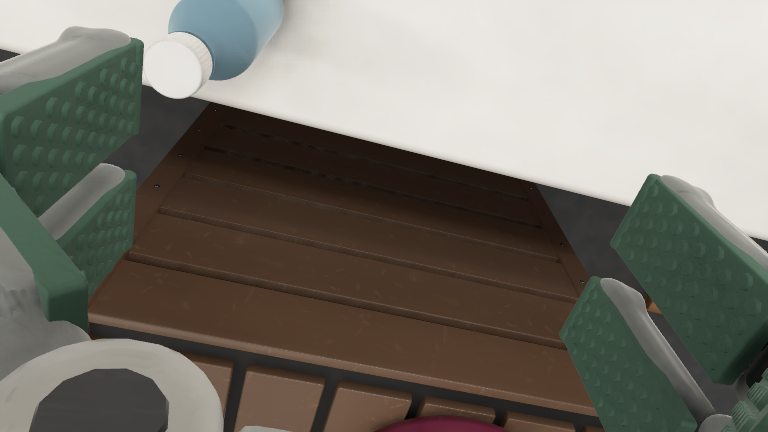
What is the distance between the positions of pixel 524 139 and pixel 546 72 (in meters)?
0.051

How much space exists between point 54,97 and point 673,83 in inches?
15.96

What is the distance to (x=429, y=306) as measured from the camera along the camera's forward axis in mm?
503

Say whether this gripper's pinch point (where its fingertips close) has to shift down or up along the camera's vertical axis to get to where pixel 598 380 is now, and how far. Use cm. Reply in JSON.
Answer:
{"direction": "down", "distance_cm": 4.0}

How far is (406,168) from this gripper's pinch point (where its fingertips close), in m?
0.639

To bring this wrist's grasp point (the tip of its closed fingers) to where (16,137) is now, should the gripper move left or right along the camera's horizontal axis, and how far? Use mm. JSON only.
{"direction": "left", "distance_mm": 49}

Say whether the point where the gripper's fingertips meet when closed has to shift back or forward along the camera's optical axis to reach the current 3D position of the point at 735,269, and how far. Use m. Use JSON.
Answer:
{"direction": "back", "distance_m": 0.033}

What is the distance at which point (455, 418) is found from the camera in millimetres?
436

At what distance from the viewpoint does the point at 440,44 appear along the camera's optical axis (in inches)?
14.62

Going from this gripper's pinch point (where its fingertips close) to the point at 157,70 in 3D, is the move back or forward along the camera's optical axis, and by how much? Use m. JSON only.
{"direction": "forward", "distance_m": 0.089}

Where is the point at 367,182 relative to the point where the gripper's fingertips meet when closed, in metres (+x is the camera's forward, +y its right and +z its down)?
(0.562, -0.021, -0.041)

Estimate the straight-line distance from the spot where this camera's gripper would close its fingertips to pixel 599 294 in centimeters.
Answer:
5.7

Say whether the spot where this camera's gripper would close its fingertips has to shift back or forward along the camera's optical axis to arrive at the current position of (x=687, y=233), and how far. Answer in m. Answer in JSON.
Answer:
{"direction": "back", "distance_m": 0.021}

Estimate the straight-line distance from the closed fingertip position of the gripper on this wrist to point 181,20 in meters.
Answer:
0.176

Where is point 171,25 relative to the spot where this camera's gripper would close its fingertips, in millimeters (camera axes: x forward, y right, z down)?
(129, -100, -89)

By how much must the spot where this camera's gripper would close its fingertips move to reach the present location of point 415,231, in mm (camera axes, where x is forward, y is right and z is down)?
(487, 36, 19)

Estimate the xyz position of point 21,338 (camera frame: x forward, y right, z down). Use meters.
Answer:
(0.046, -0.031, 0.010)

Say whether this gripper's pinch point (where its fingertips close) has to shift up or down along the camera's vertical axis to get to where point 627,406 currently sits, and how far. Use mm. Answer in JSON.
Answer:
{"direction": "down", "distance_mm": 42}

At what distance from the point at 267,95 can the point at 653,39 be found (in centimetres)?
26.9

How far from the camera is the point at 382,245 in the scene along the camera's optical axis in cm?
57.2
